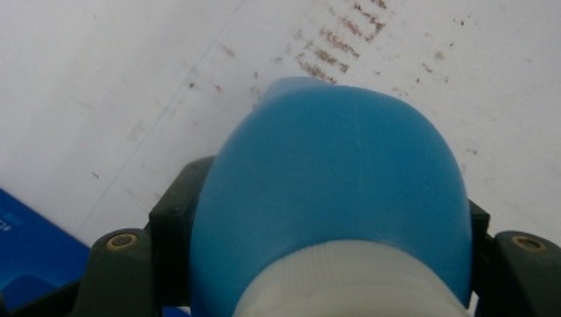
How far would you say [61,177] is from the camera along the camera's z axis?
0.727ft

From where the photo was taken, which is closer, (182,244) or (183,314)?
(182,244)

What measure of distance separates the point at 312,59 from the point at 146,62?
0.11 metres

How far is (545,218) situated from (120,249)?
0.938ft

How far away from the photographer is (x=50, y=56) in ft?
0.67

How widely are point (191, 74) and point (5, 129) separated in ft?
0.45

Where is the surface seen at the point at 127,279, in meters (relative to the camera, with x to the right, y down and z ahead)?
(-0.029, 0.023, 0.060)

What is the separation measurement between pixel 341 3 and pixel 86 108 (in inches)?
7.15

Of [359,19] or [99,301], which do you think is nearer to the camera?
[99,301]

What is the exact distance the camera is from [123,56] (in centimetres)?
20.5

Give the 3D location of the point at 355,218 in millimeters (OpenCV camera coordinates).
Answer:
(15, 12, 65)

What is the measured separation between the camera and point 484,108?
8.66 inches

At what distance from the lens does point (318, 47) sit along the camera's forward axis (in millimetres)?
209

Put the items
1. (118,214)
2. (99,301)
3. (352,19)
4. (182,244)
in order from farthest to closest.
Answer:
1. (118,214)
2. (352,19)
3. (182,244)
4. (99,301)

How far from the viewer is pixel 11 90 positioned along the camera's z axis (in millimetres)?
209

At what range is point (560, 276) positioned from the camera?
0.06 m

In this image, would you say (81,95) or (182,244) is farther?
(81,95)

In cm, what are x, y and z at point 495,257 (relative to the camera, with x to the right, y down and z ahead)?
(4.8, 2.2, 7.2)

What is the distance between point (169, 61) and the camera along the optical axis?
0.675ft

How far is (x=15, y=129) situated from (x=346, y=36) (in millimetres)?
233

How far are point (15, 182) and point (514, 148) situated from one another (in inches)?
13.89

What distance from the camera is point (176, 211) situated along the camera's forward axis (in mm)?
78

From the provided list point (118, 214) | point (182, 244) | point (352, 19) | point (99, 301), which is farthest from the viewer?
point (118, 214)
